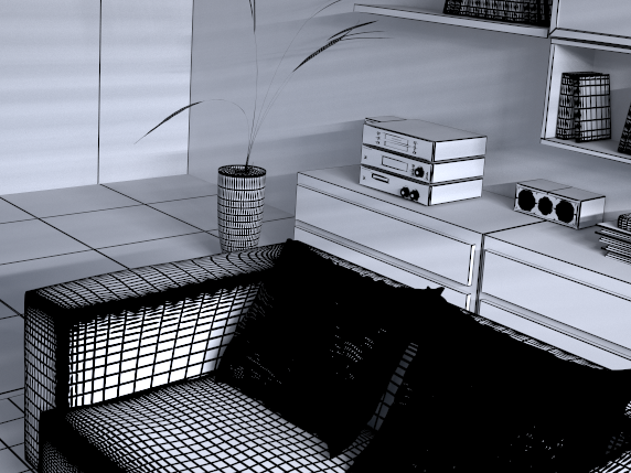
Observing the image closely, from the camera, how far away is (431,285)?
3.85 m

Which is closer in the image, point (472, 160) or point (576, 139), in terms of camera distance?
point (576, 139)

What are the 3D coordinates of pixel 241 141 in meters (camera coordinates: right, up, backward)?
(-0.43, 0.56, -5.75)

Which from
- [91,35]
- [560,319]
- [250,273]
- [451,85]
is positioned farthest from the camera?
[91,35]

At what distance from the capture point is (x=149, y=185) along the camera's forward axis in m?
5.91

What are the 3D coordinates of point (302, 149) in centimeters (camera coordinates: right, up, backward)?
(-7, 48, -530)

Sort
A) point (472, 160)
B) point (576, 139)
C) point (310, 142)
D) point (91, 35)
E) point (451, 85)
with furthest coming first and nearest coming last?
point (91, 35), point (310, 142), point (451, 85), point (472, 160), point (576, 139)

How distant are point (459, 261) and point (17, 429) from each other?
5.41 ft

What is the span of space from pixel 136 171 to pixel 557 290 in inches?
131

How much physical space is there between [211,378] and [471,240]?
1.35 metres

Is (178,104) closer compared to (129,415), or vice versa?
(129,415)

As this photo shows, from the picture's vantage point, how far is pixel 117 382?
2.56 meters

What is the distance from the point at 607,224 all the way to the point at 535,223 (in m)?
0.42

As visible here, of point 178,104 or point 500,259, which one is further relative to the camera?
point 178,104

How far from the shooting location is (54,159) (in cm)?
567

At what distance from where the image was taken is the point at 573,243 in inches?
141

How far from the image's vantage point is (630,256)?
131 inches

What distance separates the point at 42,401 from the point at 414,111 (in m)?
2.55

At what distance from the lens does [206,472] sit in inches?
87.3

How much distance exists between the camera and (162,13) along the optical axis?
5835mm

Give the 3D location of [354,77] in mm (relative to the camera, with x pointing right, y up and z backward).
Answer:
(197, 805, -4891)

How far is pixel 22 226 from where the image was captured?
16.3 ft

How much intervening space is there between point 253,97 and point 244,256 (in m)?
2.84
